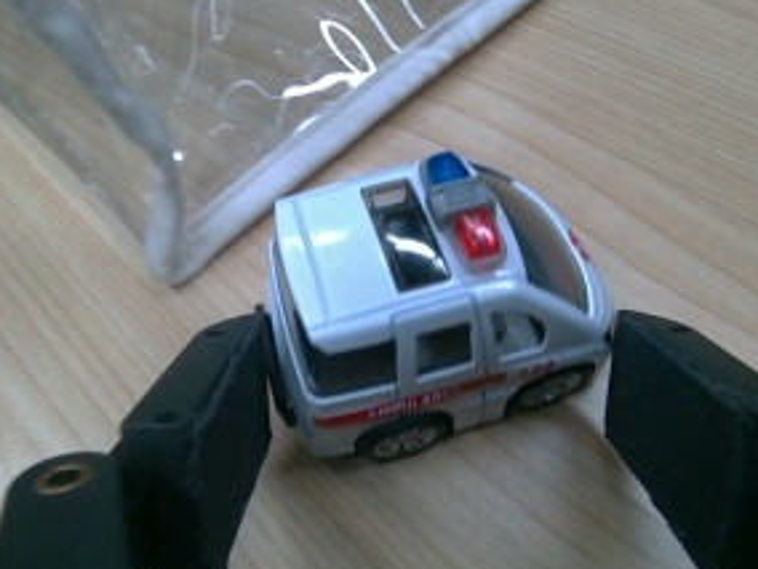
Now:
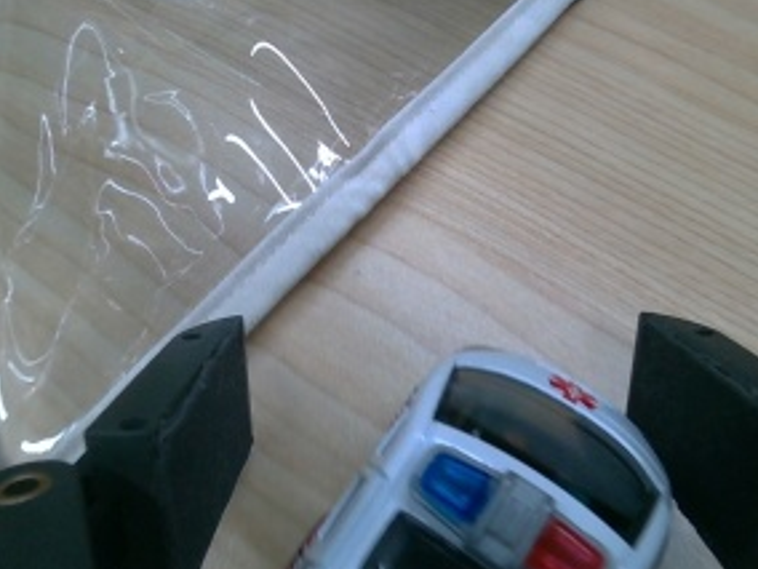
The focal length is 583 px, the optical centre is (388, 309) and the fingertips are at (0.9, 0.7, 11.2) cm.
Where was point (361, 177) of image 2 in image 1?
[433, 47]
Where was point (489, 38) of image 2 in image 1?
out of view
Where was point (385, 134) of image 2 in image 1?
[451, 20]
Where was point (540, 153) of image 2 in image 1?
[579, 42]
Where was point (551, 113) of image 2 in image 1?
[589, 15]
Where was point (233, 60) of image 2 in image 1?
out of view
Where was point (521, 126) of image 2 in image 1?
[563, 25]
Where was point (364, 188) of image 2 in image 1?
[435, 54]
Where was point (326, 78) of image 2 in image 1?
out of view
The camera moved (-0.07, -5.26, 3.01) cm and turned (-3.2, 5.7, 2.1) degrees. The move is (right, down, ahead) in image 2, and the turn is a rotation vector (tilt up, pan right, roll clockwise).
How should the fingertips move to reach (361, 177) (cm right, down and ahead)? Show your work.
Same point in image 1: (433, 47)
Lens distortion: small
Corrected for the turn = (433, 47) rotated by (3.2, -5.7, -2.1) degrees = (365, 7)
Parallax in y = 7 - 177 = -170 px
Pixels from centre = 7 - 309 = -302 px
Depth = (focal length * move down - pixels from centre * move ahead) / parallax = (583 * (-5.26) - (-302) * 3.01) / (-170) = (-3066.58 - (-909.02)) / (-170) = -2157.56 / (-170) = 12.7 cm
Right of the camera = (x - centre x) * depth / focal length = (361 - 388) * 12.7 / 583 = -0.6 cm
Down from the camera = (y - centre y) * depth / focal length = (177 - 309) * 12.7 / 583 = -2.9 cm
From the fingertips = (right, down, depth) - fingertips = (-0.6, -2.9, 12.7) - (0.9, 0.7, 11.2) = (-1.5, -3.6, 1.5) cm
If I closed now, would that point be between the fingertips? no
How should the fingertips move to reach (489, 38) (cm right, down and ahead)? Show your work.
Same point in image 1: out of view, so can't triangulate
Depth by eye ≈ 14.9 cm
Right of the camera = (x - centre x) * depth / focal length = (489 - 388) * 14.9 / 583 = 2.6 cm
Down from the camera = (y - centre y) * depth / focal length = (38 - 309) * 14.9 / 583 = -6.9 cm
From the fingertips = (right, down, depth) - fingertips = (2.6, -6.9, 14.9) - (0.9, 0.7, 11.2) = (1.7, -7.6, 3.7) cm
If I closed now, would that point be between the fingertips? no
